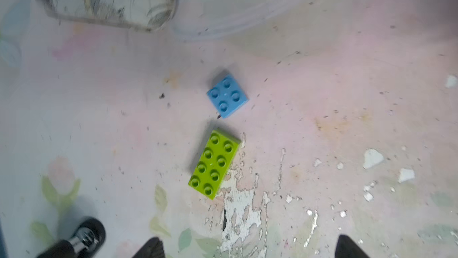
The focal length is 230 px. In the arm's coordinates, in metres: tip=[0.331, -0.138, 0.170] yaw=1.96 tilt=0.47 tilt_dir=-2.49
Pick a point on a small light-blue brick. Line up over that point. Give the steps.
Small light-blue brick: at (227, 95)
Spot straight below the gripper: (267, 156)
Offset right in the picture ≈ -0.041 m
Offset up in the picture ≈ 0.063 m
Picture right, in the arm's axes = (cos(yaw), sin(yaw)) = (cos(1.96), sin(1.96)) = (-0.379, 0.925)
Picture up, in the arm's axes = (-sin(yaw), cos(yaw)) = (-0.925, -0.379)
Move = offset right * picture right + offset up * picture up = -0.041 * (-0.379, 0.925) + 0.063 * (-0.925, -0.379) = (-0.043, -0.062) m
New position = tip + move = (0.331, -0.138) + (-0.043, -0.062) = (0.288, -0.200) m
Length of the move = sqrt((-0.043)^2 + (-0.062)^2) = 0.075 m
Lined up already (within 0.02 m)? 0.075 >= 0.02, so no
